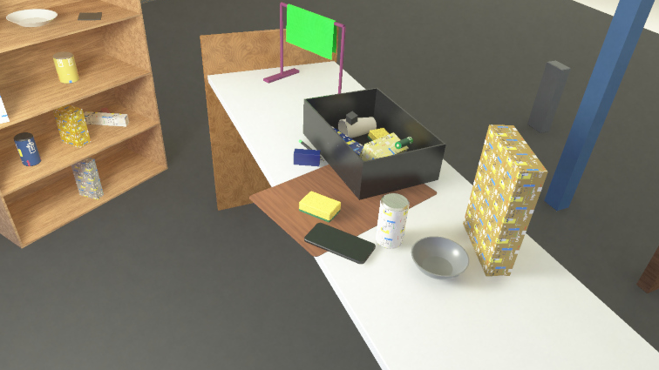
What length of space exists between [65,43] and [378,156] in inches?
63.41

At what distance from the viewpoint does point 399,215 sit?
114.4cm

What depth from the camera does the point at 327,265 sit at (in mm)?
1153

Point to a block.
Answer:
[307,157]

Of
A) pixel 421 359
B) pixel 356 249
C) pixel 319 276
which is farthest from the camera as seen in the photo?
pixel 319 276

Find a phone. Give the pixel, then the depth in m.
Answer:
[340,243], 1.200 m

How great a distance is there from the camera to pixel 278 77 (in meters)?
1.948

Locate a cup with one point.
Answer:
(356, 127)

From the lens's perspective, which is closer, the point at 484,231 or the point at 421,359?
the point at 421,359

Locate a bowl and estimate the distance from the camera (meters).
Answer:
(439, 258), 1.182 meters

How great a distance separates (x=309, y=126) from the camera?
157.1cm

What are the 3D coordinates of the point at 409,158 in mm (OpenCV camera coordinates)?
(214, -70, 1353)

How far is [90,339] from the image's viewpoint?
1.730 metres

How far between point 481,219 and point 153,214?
62.24 inches

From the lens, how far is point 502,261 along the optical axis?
1.120 m

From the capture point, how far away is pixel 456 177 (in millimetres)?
1474

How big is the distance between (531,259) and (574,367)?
30.3 cm

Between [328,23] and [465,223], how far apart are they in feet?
2.733

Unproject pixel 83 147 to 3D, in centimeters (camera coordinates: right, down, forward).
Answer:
(-104.2, -15.8, 221.4)

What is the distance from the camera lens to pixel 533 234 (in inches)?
90.17
